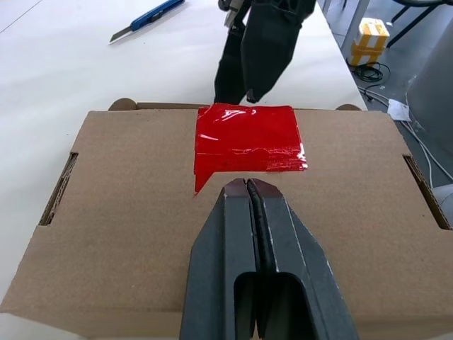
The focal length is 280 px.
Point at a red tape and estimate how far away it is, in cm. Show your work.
Location: (238, 138)
Endpoints: (195, 151), (297, 128)
Span in pixels = √((297 - 195)² + (151 - 128)²) = 105 px
Physical span ≈ 4.8 cm
Distance from the camera = focal length · physical span / span in pixels = 280 · 4.8 / 105 = 12.8 cm
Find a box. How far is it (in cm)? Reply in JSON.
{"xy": [102, 269], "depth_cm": 8.9}
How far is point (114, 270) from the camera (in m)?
0.089
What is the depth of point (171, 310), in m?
0.080
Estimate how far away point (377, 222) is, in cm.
10.1
